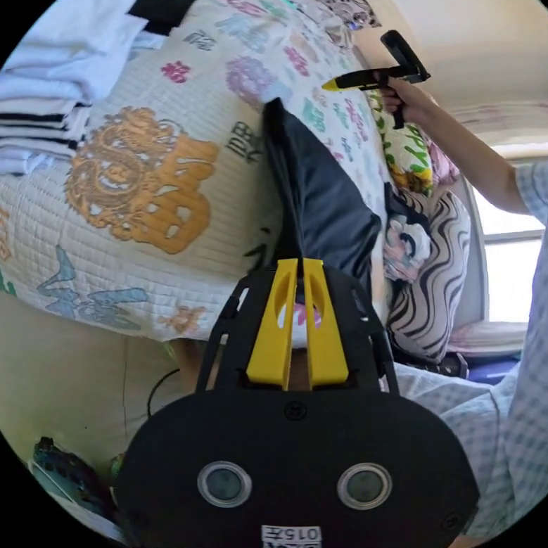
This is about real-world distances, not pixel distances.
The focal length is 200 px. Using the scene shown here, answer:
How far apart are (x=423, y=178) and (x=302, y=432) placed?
154.5cm

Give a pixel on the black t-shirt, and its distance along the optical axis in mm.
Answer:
(323, 193), 416 mm

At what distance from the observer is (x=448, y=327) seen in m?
0.675

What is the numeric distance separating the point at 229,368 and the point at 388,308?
3.035ft

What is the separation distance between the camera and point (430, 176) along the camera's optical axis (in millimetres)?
965

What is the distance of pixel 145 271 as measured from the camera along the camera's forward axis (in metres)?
0.202

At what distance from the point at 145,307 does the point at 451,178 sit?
6.687 feet

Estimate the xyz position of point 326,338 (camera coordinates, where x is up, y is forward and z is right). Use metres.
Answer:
(-0.026, 0.075, 0.020)

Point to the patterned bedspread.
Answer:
[143,164]

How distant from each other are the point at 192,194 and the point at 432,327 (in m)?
0.951

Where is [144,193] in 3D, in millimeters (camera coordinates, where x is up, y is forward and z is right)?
(90, 195, -156)

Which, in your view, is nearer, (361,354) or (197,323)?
(361,354)

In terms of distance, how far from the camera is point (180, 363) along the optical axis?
549 mm

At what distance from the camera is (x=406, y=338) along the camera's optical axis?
0.696 meters

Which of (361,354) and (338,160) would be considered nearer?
(361,354)

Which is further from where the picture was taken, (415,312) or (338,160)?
(415,312)

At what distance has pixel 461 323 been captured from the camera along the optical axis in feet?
3.080

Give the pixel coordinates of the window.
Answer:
(508,277)

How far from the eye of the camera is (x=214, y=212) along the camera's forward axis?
261mm

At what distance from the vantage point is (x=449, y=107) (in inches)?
38.41
